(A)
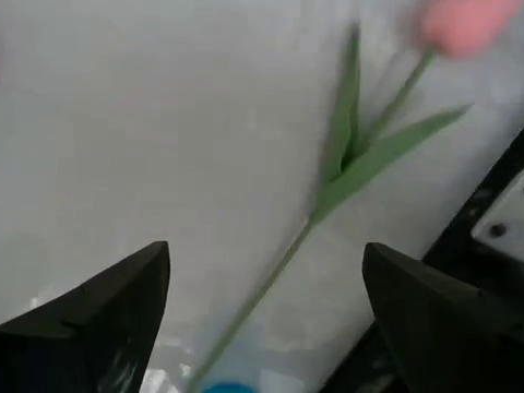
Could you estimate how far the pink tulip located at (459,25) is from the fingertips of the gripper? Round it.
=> 0.15m
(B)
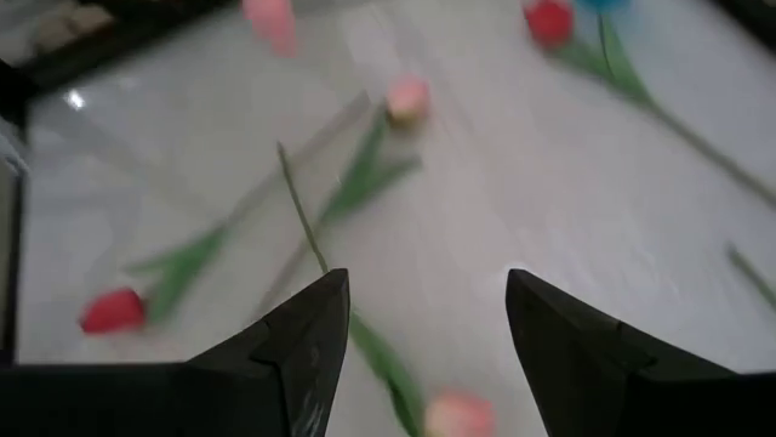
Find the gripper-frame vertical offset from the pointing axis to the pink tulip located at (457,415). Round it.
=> down by 0.14m
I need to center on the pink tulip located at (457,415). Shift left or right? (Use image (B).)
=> right
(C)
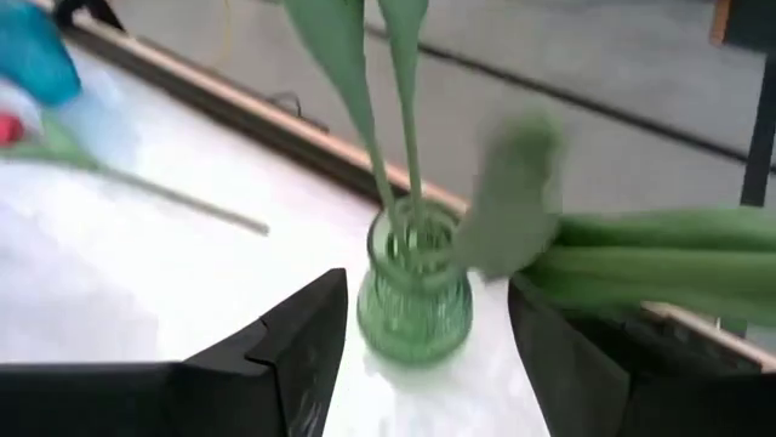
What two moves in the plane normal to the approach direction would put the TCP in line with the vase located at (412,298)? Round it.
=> left by 0.00m, down by 0.06m
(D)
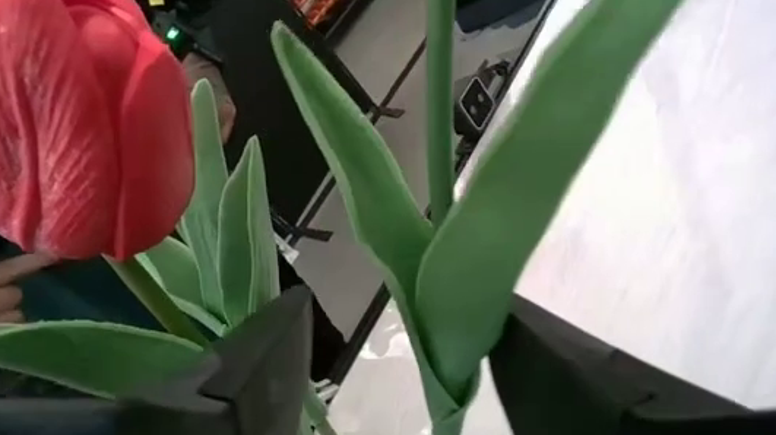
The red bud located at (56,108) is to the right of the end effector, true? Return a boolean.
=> false
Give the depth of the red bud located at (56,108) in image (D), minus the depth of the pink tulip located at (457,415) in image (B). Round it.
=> -0.18m
